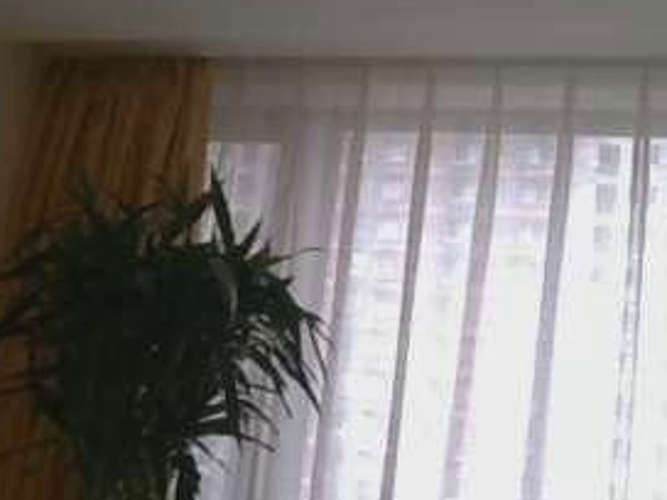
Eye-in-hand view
If I drew a straight line from point column 57, row 319 to point column 570, row 452, how long would it be?
A) 128 cm B) 258 cm
=> A
Point column 555, row 131 or point column 57, row 319, which one's closer?
A) point column 57, row 319 B) point column 555, row 131
=> A
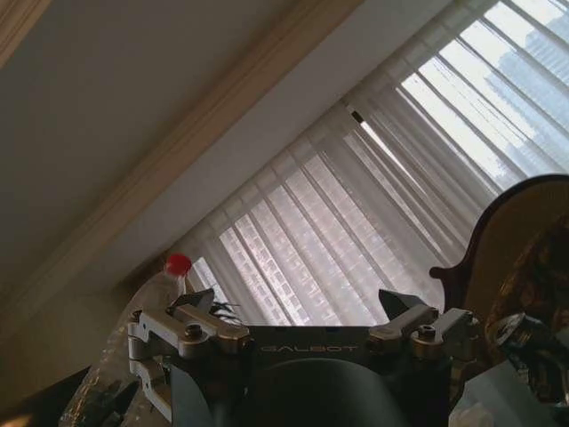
If I drew a straight line from point column 332, row 123 to point column 258, row 226, how long would it be?
A) 58 cm B) 101 cm C) 34 cm
=> B
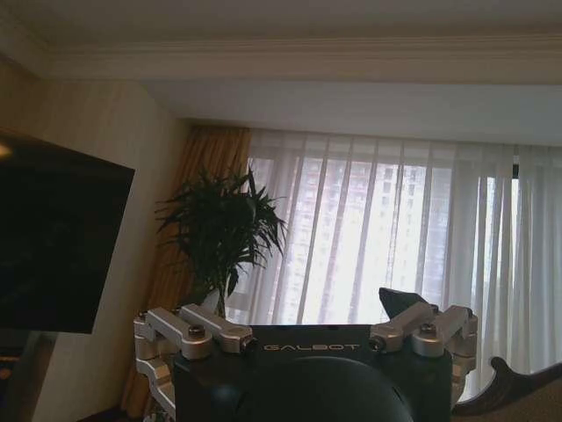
If I drew a straight line from point column 465, row 120 to point column 216, row 219, how long would it be?
A) 300 cm B) 1108 cm C) 156 cm D) 577 cm
=> C
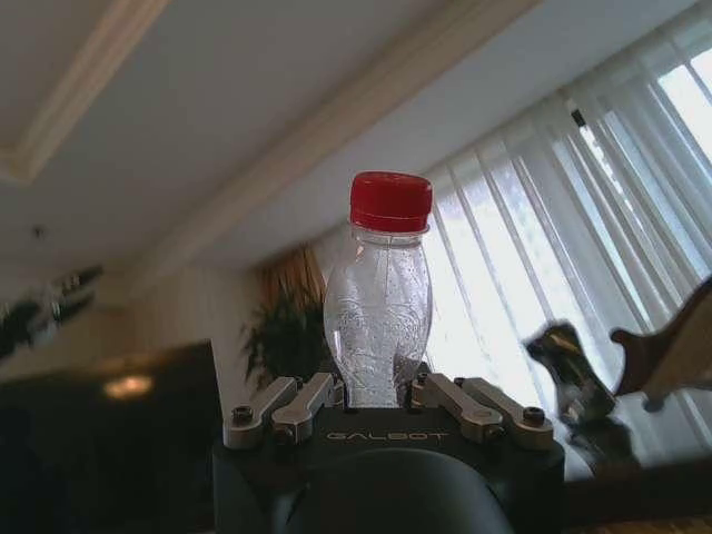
If I drew a straight line from point column 679, row 69 to point column 706, row 172, how long would it be?
A) 54 cm B) 32 cm C) 155 cm D) 91 cm
=> A
